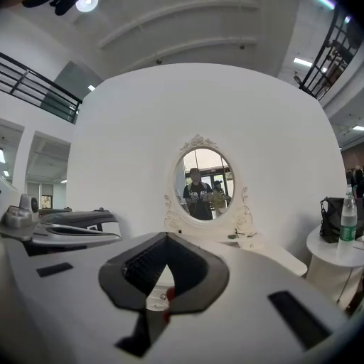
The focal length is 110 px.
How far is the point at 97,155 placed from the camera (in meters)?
1.061

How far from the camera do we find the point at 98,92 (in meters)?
1.317

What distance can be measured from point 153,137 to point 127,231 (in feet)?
2.992

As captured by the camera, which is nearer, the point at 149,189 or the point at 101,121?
the point at 149,189

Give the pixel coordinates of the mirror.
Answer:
(205,184)

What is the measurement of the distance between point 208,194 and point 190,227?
0.278m

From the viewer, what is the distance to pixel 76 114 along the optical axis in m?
1.469

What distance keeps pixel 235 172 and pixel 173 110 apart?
2.510ft

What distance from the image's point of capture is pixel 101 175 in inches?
39.53

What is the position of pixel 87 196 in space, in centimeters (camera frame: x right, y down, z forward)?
(-116.9, 18.8, 103.7)

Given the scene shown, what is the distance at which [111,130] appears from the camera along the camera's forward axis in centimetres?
105.1

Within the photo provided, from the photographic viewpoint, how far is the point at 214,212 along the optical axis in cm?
76.5

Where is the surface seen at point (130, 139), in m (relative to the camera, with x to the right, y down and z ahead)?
(-0.510, -0.432, 0.962)

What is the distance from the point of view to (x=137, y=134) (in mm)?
947

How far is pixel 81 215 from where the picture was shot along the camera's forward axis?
1.624ft

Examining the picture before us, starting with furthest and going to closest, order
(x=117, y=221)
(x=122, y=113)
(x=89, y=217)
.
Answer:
(x=122, y=113), (x=117, y=221), (x=89, y=217)

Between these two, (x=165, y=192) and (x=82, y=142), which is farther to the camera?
(x=82, y=142)

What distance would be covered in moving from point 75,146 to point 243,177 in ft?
7.738
